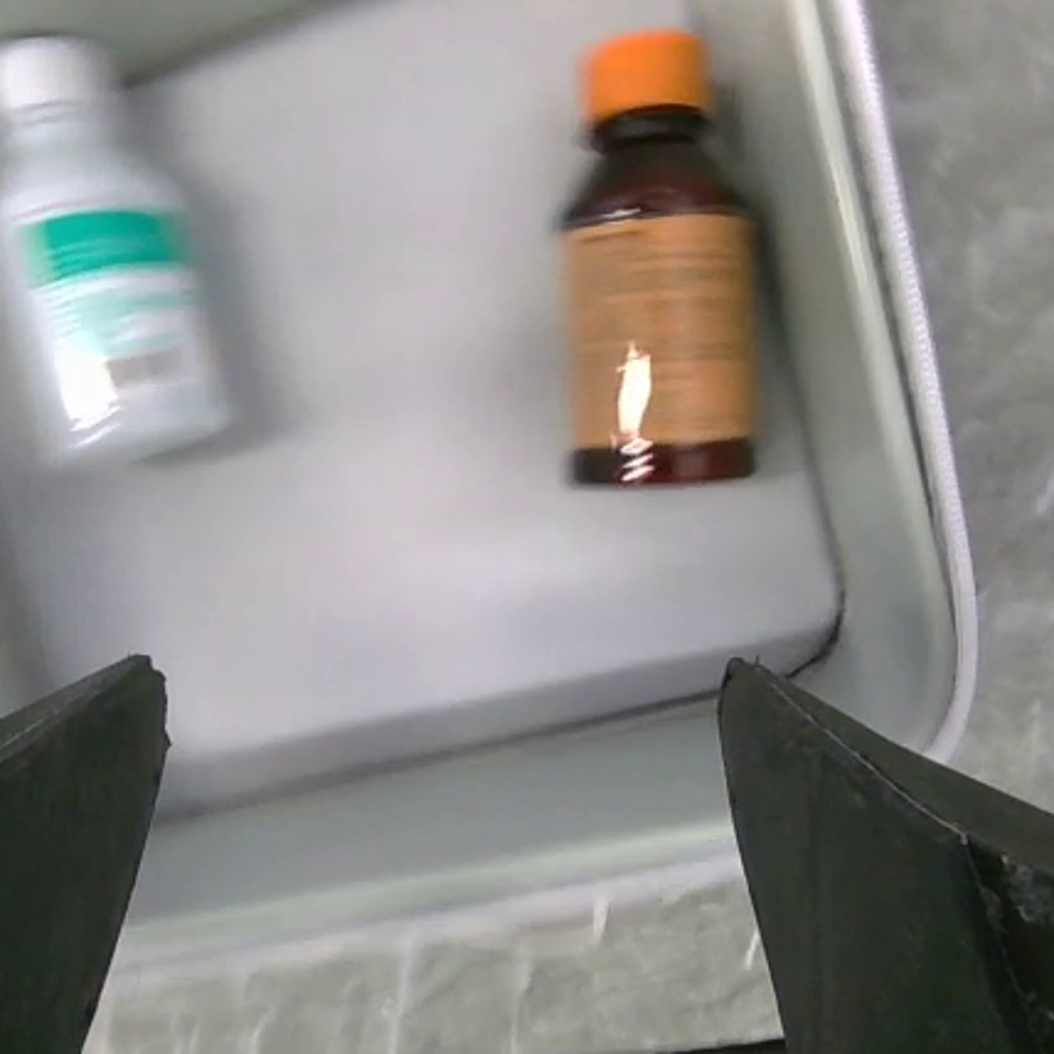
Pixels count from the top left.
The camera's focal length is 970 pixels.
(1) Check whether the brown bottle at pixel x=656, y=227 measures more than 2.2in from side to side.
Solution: No
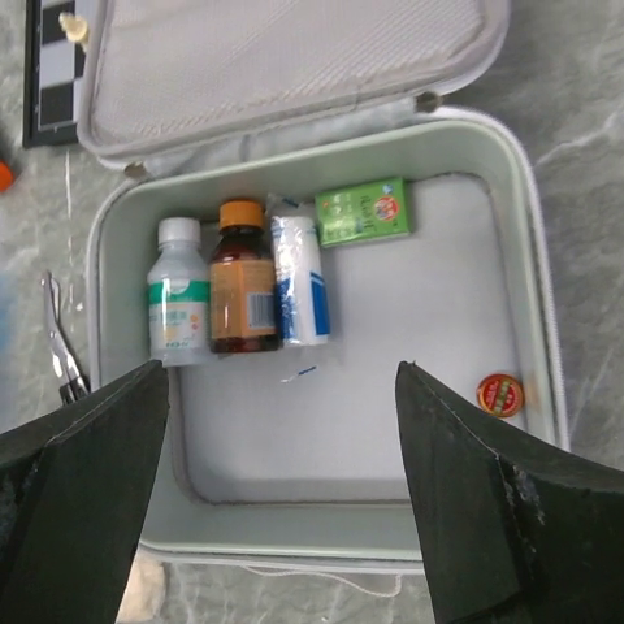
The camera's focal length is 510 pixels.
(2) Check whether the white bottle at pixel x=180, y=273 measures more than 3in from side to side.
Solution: No
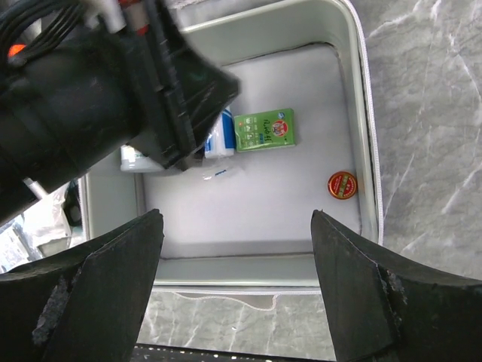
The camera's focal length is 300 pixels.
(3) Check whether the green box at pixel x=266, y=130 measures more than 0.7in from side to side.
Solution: Yes
